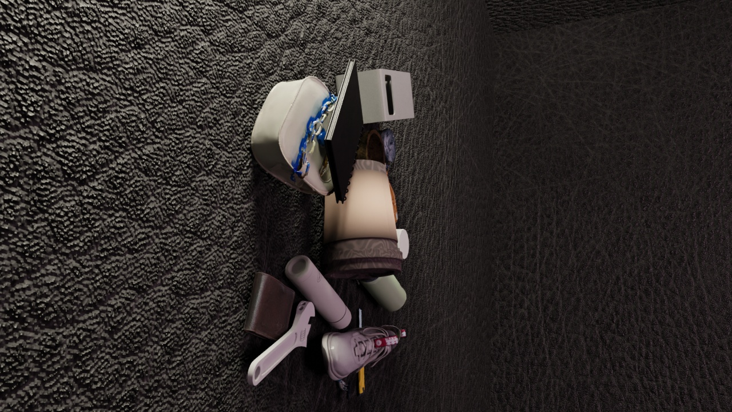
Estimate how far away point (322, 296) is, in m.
1.014
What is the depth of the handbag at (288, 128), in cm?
94.7
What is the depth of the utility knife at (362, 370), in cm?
125.2
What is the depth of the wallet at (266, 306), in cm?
89.8
